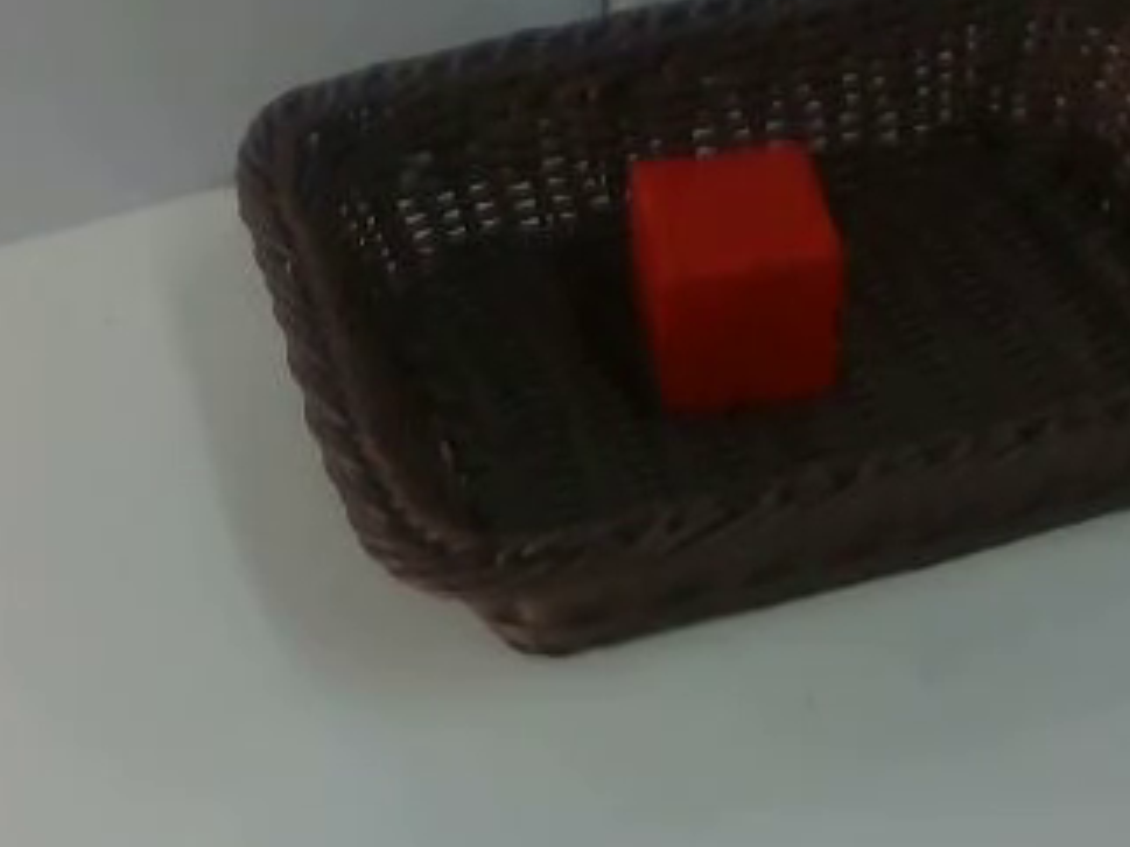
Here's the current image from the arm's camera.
Question: What's the minimum gripper opening that fits around the red cube?
Answer: 5.5 cm

